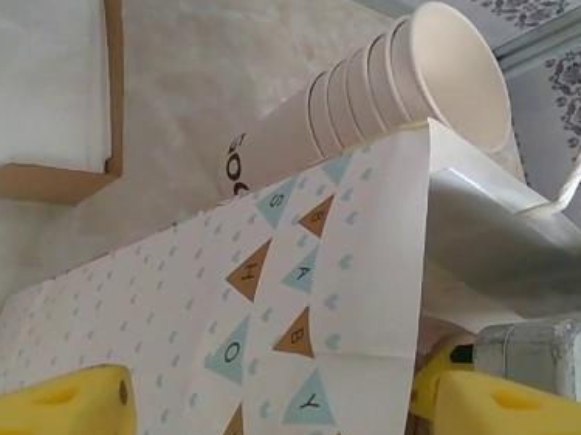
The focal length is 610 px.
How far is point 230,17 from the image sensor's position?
49.6 centimetres

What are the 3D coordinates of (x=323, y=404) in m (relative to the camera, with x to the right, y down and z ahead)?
(0.006, 0.037, 0.124)

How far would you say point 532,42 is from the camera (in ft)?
2.73

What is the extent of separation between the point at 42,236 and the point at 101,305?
150 mm

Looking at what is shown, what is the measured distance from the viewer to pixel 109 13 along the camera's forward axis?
1.176 feet

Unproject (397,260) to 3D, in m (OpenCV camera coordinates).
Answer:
(0.022, 0.009, 0.127)

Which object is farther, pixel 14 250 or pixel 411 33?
pixel 14 250

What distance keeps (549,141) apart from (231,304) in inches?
30.71

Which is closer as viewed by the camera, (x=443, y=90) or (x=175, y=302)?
(x=175, y=302)

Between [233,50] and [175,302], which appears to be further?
[233,50]

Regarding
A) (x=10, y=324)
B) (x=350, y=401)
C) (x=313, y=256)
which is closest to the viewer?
(x=350, y=401)

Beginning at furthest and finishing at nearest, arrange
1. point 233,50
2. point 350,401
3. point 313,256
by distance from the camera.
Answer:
point 233,50 > point 313,256 > point 350,401

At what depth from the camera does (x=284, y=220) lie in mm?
159

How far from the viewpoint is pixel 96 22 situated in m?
0.35

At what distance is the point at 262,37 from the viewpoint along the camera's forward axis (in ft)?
1.69

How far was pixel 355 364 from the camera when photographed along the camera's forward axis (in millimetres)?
123

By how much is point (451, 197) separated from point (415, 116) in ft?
0.51

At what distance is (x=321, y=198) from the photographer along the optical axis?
15.2 centimetres

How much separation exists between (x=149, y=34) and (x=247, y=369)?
0.35 m

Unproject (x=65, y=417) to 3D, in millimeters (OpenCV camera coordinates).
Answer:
(-27, 24, 74)

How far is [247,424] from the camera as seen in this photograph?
13.6 centimetres

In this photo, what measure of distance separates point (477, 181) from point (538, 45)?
77.4 cm

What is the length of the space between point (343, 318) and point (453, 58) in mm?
261
